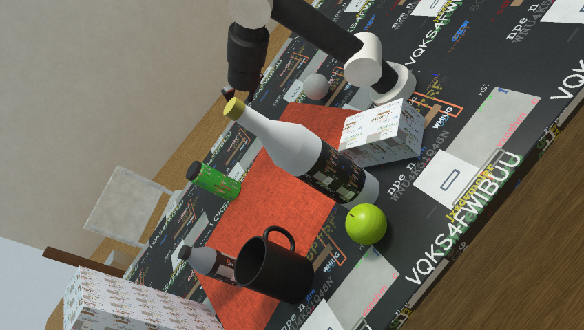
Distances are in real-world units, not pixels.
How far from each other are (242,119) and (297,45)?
808 millimetres

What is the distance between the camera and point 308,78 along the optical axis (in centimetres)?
91.8

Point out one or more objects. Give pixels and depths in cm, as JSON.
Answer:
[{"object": "box", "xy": [383, 134], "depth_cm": 60.6}, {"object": "ball", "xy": [315, 86], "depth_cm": 90.6}, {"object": "mug", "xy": [276, 269], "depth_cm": 62.0}, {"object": "bottle", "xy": [308, 157], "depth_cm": 56.1}]

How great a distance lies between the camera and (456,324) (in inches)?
46.77

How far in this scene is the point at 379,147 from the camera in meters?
0.627

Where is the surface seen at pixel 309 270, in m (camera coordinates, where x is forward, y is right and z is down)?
(0.669, 0.032, 0.192)

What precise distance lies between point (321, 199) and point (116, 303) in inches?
16.78

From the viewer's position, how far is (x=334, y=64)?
99.3 centimetres

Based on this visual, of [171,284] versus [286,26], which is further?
[171,284]

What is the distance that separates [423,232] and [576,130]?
99.9 centimetres

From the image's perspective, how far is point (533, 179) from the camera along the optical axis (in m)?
1.221

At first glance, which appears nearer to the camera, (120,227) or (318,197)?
(318,197)

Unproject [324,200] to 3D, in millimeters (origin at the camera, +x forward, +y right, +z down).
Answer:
(750, 67, 72)

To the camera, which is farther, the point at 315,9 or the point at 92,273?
the point at 92,273

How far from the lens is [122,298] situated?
2.266 feet

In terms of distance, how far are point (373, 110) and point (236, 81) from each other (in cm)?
26.9

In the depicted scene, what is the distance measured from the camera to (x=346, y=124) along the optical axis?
27.44 inches

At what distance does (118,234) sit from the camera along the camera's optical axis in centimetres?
225.6
